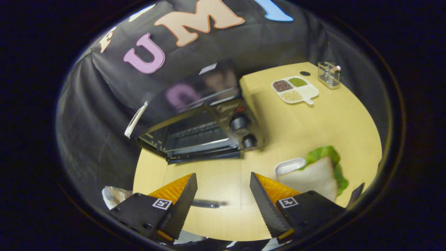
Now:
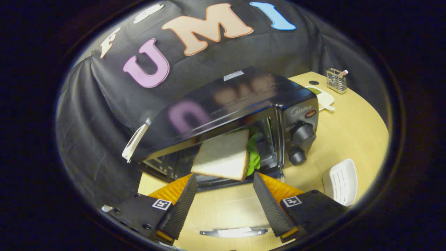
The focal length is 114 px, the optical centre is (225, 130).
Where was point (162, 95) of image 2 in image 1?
[160, 79]
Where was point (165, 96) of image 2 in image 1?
[162, 80]
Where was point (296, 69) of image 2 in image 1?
[291, 58]
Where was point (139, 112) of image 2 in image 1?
[140, 94]
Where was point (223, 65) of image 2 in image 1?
[214, 53]
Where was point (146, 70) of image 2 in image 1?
[144, 59]
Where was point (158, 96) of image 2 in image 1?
[156, 80]
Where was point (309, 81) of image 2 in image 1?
[300, 72]
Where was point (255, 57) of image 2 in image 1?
[246, 45]
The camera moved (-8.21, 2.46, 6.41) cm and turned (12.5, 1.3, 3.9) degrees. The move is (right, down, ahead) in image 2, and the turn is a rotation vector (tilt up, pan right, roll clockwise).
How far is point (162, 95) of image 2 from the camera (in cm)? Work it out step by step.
Match in image 1: (160, 79)
Lens distortion: too large to triangulate
Estimated depth: about 56.0 cm
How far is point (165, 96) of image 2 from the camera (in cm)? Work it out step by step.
Match in image 1: (162, 80)
Lens distortion: too large to triangulate
Estimated depth: about 56.8 cm
